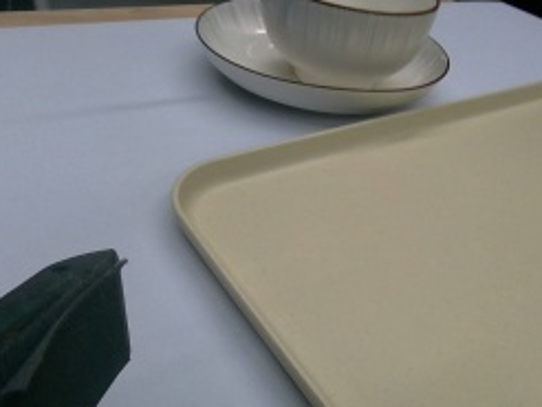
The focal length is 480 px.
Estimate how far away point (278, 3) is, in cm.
27.9
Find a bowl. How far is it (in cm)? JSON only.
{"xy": [347, 27], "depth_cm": 27.0}
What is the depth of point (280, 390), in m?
0.165
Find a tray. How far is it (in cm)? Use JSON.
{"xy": [404, 238], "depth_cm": 23.3}
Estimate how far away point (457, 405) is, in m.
0.169
